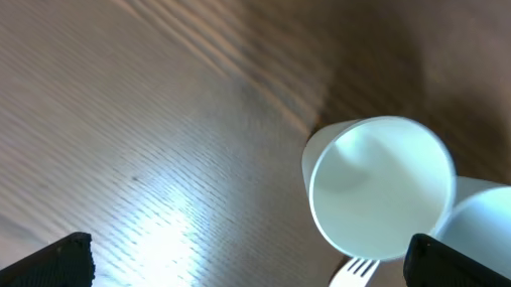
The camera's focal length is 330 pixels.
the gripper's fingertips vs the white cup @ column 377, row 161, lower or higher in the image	lower
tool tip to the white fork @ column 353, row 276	20.8 cm
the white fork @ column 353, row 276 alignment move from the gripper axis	9.0 cm to the right, 14.8 cm down
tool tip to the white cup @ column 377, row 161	18.7 cm
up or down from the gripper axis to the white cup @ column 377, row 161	down
